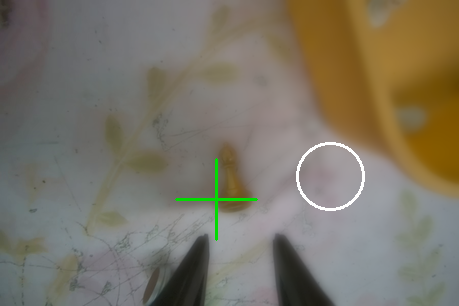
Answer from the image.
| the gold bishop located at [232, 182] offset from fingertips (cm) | left 0.6, then up 1.7, then forward 3.1 |
